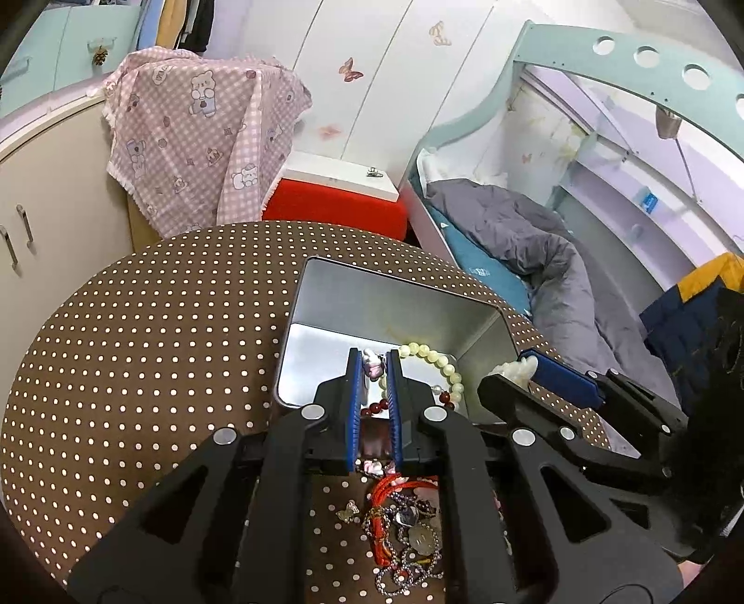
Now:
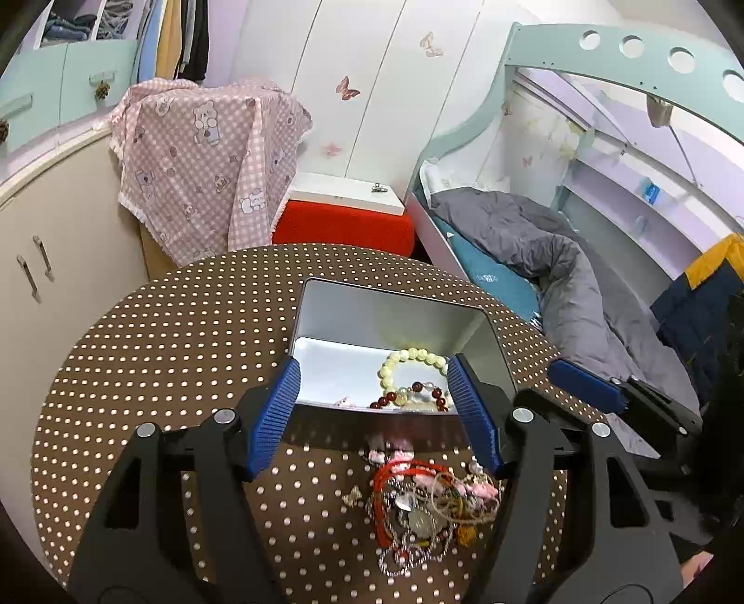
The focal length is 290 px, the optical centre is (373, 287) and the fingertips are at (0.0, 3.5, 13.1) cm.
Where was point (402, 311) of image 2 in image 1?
[407, 301]
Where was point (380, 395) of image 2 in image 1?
[380, 396]
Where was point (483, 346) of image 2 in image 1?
[494, 347]
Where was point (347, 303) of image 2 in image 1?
[350, 289]
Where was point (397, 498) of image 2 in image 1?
[397, 513]
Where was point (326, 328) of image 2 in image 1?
[324, 315]
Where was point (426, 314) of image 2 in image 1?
[432, 306]
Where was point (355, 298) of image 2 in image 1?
[360, 283]
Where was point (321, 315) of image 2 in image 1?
[320, 299]
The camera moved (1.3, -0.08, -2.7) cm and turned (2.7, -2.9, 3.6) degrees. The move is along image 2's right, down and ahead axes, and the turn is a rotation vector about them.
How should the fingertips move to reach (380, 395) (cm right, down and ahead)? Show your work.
In image 1: (380, 396)
Lens distortion: small
Corrected for the turn = (380, 396) rotated by (-2.7, 2.9, -3.6) degrees = (402, 411)
Disparity in x = 402 − 380 = 22 px
Pixels from centre = 402 − 373 = 29 px
Depth = (focal length × move right − pixels from centre × move ahead) / disparity = (290 × 1.3 − 29 × (-2.7)) / 22 = (377 − (-78.3)) / 22 = 455.3 / 22 = 20.7 cm
Right of the camera ≈ 0.5 cm
Down from the camera ≈ 8.1 cm
Offset = (right, down, depth) − fingertips = (0.5, 8.1, 20.7) − (0.0, 3.5, 13.1) = (0.5, 4.6, 7.6) cm
If I closed now, would that point be between the fingertips? no
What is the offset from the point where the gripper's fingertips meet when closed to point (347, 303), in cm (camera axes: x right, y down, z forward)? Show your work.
In image 1: (350, 289)
Lens distortion: small
Corrected for the turn = (350, 289) rotated by (-2.7, 2.9, -3.6) degrees = (365, 304)
Disparity in x = 365 − 347 = 18 px
Pixels from centre = 365 − 373 = -8 px
Depth = (focal length × move right − pixels from centre × move ahead) / disparity = (290 × 1.3 − (-8) × (-2.7)) / 18 = (377 − 21.6) / 18 = 355.4 / 18 = 19.7 cm
Right of the camera = (x − centre x) × depth / focal length = (347 − 373) × 19.7 / 290 = -1.8 cm
Down from the camera = (y − centre y) × depth / focal length = (303 − 287) × 19.7 / 290 = 1.1 cm
Offset = (right, down, depth) − fingertips = (-1.8, 1.1, 19.7) − (0.0, 3.5, 13.1) = (-1.8, -2.4, 6.6) cm
If I closed now, would that point be between the fingertips? no
